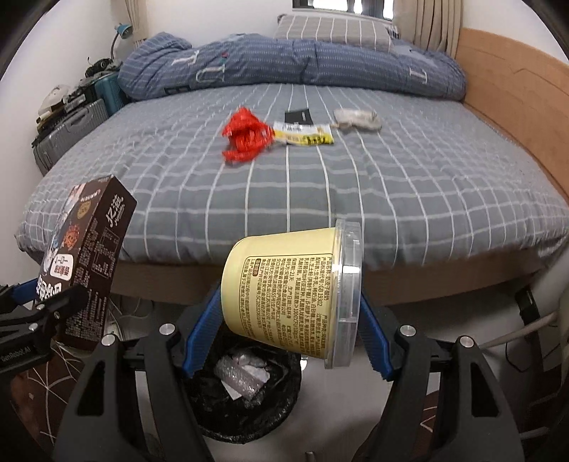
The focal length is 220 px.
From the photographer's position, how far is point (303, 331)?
8.7 cm

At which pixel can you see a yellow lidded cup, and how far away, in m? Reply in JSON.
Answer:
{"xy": [291, 291], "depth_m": 0.092}

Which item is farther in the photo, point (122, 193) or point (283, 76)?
point (283, 76)

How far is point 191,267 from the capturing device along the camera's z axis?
31.0 cm

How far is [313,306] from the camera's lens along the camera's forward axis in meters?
0.086

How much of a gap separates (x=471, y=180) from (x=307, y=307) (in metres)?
0.405

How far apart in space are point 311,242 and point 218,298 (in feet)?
0.171

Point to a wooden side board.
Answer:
[515,102]

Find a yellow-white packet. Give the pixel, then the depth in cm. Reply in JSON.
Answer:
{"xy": [302, 133], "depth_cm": 37.9}

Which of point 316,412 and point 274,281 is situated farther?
point 316,412

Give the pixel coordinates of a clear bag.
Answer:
(356, 118)

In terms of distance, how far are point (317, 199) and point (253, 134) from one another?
163 millimetres

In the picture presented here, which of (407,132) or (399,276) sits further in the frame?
(407,132)

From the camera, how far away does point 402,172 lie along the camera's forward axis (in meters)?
0.309

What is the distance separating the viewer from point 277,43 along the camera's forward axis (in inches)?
26.68

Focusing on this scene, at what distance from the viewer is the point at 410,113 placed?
566mm

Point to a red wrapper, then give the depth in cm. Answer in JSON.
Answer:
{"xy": [245, 135], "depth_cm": 32.8}

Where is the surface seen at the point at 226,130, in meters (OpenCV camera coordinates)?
(-0.102, -0.161, 0.315)

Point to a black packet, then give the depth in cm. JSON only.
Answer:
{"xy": [298, 116], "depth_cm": 44.9}

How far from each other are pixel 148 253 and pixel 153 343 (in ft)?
0.796

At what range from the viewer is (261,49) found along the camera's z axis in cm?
67.9

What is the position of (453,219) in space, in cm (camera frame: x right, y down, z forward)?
(23.7, -1.7, 25.2)

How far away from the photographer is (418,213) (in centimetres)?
25.8
